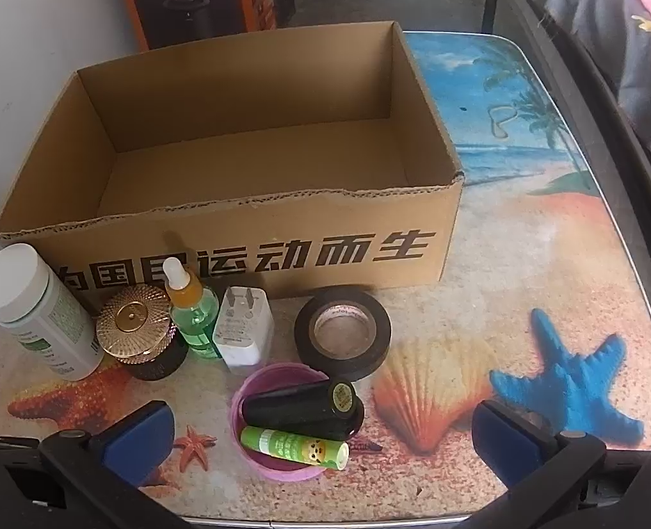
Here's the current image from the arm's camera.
Q: From the spot at (127, 4), how far is the box at (265, 238)?
A: Approx. 136.7 centimeters
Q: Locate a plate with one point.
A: I can't see the plate here.
Q: For this photo, is the spot at (228, 376) or the spot at (620, 159) closer to the camera?
A: The spot at (228, 376)
